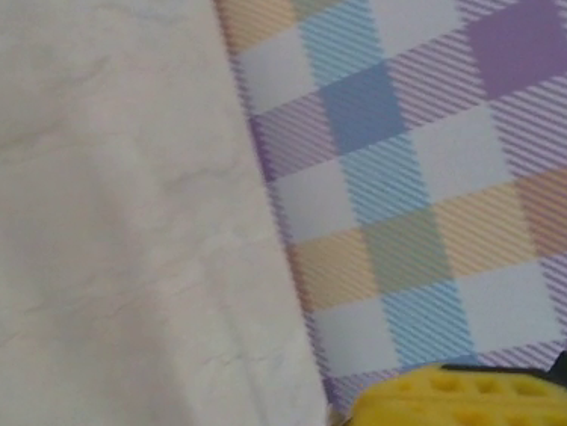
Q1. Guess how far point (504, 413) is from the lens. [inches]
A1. approx. 6.5 inches

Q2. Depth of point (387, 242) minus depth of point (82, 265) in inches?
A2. approx. 12.5 inches

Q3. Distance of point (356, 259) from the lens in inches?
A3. approx. 29.1 inches

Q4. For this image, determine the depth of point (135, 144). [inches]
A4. approx. 19.9 inches

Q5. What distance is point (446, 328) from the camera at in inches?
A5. approx. 27.5 inches

